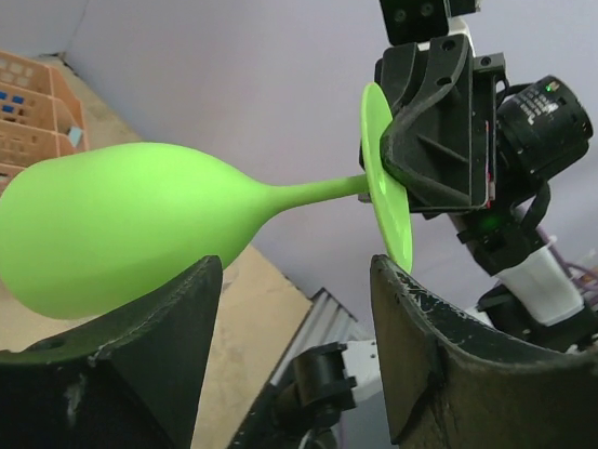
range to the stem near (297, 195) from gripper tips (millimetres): 37
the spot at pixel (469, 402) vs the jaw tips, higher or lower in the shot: lower
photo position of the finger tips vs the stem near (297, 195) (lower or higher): lower
